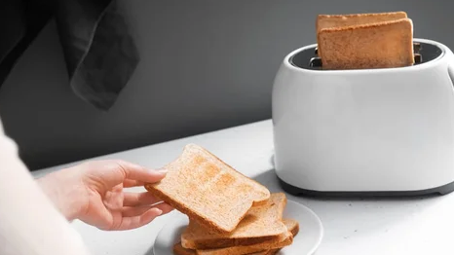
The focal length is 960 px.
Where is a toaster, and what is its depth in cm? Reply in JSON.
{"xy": [371, 126], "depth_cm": 118.8}
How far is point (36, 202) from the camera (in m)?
0.749
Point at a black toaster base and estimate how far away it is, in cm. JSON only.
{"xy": [373, 195], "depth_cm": 123.3}
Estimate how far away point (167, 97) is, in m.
1.484
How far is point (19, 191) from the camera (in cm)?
74.1
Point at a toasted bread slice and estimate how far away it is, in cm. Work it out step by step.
Position in the image: (208, 190)
Edge pixels: (166, 175), (262, 202)
Span in pixels = sqrt((262 - 166)^2 + (202 - 175)^2) = 100 px
Physical span ≈ 12.2 cm
Distance from the camera = focal length * physical span / span in pixels = 960 * 12.2 / 100 = 117.1 cm
